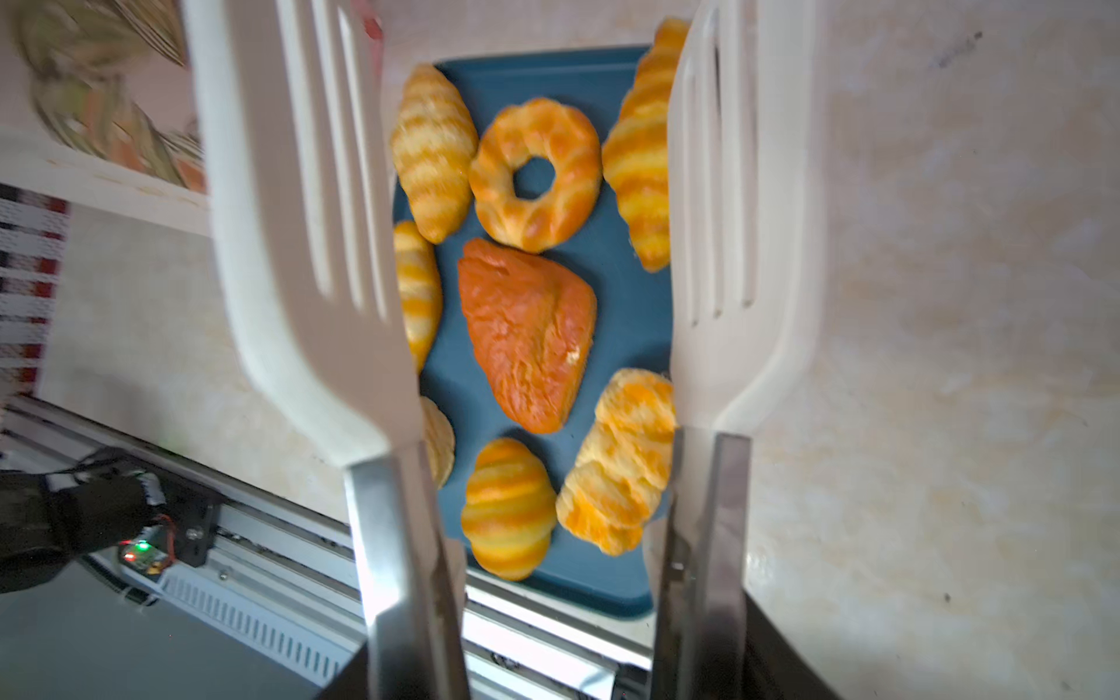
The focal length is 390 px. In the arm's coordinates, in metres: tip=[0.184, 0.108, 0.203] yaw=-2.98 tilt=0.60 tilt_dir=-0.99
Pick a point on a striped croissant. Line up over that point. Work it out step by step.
Striped croissant: at (417, 275)
Spot straight below the gripper: (629, 450)
Error right in the image ≈ -0.165 m
Error up in the image ≈ 0.115 m
Image right, in the arm's axes = (cos(yaw), sin(yaw)) = (cos(-2.98), sin(-2.98)) = (-0.987, -0.161)
Image up, in the arm's axes = (-sin(yaw), cos(yaw)) = (0.161, -0.987)
Move = error right × image right + error up × image up = -0.165 × (-0.987, -0.161) + 0.115 × (0.161, -0.987) = (0.181, -0.087) m
Goal = tip + move = (0.184, 0.108) + (0.181, -0.087) = (0.365, 0.021) m
Length of the move = √(0.181² + (-0.087)²) = 0.201 m
Already lined up (within 0.02 m)? 0.201 ≥ 0.02, so no
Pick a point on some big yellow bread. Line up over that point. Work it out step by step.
Big yellow bread: at (433, 142)
Spot straight below the gripper: (629, 450)
Error right in the image ≈ -0.141 m
Error up in the image ≈ 0.204 m
Image right, in the arm's axes = (cos(yaw), sin(yaw)) = (cos(-2.98), sin(-2.98)) = (-0.987, -0.161)
Image up, in the arm's axes = (-sin(yaw), cos(yaw)) = (0.161, -0.987)
Move = error right × image right + error up × image up = -0.141 × (-0.987, -0.161) + 0.204 × (0.161, -0.987) = (0.172, -0.179) m
Goal = tip + move = (0.184, 0.108) + (0.172, -0.179) = (0.356, -0.071) m
Length of the move = √(0.172² + (-0.179)²) = 0.248 m
Already lined up (within 0.02 m)? 0.248 ≥ 0.02, so no
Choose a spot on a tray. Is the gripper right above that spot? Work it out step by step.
Tray: at (585, 79)
Spot straight below the gripper: (629, 450)
Error right in the image ≈ -0.034 m
Error up in the image ≈ 0.257 m
Image right, in the arm's axes = (cos(yaw), sin(yaw)) = (cos(-2.98), sin(-2.98)) = (-0.987, -0.161)
Image up, in the arm's axes = (-sin(yaw), cos(yaw)) = (0.161, -0.987)
Move = error right × image right + error up × image up = -0.034 × (-0.987, -0.161) + 0.257 × (0.161, -0.987) = (0.075, -0.248) m
Goal = tip + move = (0.184, 0.108) + (0.075, -0.248) = (0.259, -0.140) m
Length of the move = √(0.075² + (-0.248)²) = 0.259 m
Lined up (within 0.02 m)? 0.259 ≥ 0.02, so no
